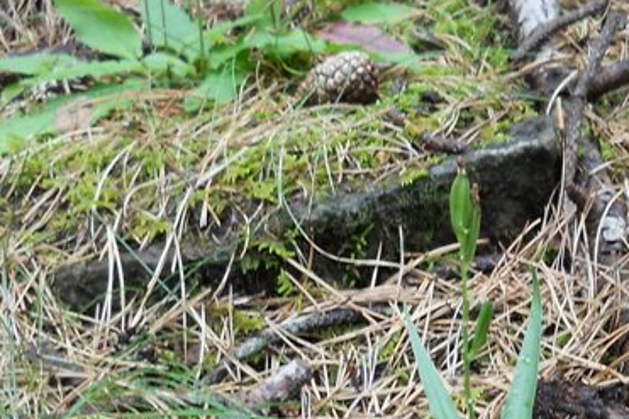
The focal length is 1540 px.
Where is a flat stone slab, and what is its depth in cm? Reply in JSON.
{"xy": [341, 224], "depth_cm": 81.5}
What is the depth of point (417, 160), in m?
0.832
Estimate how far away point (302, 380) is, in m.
0.757
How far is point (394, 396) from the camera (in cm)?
75.0
